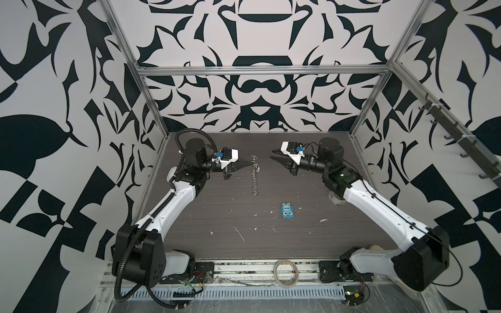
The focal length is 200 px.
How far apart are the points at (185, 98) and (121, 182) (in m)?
0.519
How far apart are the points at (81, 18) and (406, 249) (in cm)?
113.5
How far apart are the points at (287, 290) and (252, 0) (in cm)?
109.0
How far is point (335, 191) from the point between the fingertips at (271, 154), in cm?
24.0
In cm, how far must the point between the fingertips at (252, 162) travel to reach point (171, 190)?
27.4
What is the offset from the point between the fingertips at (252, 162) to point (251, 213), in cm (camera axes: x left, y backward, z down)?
0.0, -21.9, 24.4
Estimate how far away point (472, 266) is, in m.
0.610
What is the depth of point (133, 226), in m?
0.431
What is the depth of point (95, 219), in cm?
70.6
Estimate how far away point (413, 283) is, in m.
0.431
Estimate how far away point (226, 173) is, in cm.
63.8
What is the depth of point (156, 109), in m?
1.113
